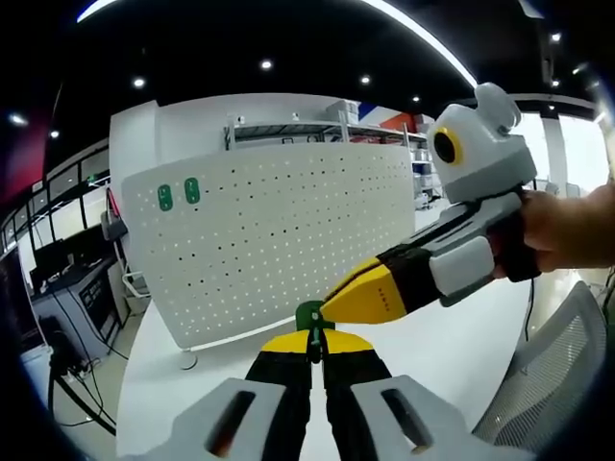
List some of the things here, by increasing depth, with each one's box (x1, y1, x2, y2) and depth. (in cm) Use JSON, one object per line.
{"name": "white pegboard", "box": [122, 143, 414, 349], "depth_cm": 34.4}
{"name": "metal shelf rack", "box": [224, 121, 426, 150], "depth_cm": 183.5}

